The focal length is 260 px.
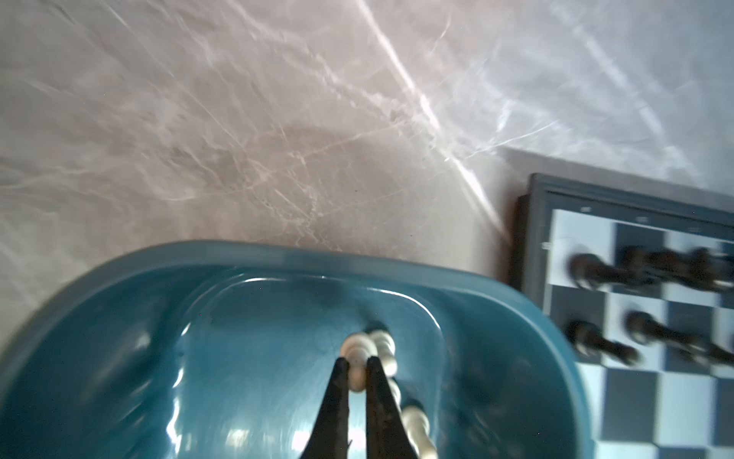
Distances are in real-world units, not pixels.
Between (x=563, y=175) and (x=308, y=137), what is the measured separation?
15.4 cm

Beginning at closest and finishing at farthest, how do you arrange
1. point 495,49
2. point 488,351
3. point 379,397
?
point 379,397, point 488,351, point 495,49

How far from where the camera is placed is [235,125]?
130 mm

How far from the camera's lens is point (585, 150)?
0.523 ft

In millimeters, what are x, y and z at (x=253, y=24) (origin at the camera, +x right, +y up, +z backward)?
(-54, 97, -133)

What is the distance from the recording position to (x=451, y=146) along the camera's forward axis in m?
0.147

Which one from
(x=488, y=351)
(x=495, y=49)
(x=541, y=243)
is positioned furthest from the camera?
(x=495, y=49)

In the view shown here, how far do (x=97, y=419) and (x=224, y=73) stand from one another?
0.141 m

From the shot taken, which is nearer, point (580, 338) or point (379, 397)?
point (379, 397)

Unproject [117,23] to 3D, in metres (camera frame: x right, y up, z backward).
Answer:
(-0.116, 0.091, -0.124)

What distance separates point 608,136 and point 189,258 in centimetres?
23.1

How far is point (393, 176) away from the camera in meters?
0.141

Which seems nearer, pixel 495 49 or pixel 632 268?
pixel 632 268

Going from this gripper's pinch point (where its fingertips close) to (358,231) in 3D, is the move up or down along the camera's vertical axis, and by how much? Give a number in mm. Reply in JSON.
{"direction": "up", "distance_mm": 47}

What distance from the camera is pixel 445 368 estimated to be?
0.135 meters

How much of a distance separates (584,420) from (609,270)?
2.85 inches

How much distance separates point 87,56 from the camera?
12.2 cm

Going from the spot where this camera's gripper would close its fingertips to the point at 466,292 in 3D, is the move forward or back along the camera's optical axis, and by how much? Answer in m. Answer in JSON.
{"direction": "back", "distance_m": 0.019}

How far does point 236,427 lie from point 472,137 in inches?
7.38

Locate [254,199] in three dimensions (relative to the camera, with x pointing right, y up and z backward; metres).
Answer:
(-0.052, 0.012, -0.130)

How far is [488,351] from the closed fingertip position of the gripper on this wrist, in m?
0.058

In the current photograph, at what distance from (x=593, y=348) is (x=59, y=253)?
0.832ft

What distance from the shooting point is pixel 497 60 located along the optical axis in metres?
0.153

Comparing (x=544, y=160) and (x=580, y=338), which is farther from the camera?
(x=544, y=160)

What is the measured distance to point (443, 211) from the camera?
0.474 ft

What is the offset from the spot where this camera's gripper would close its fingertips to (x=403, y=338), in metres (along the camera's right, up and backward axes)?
(0.024, -0.004, -0.039)

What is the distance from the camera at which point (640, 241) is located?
138 mm
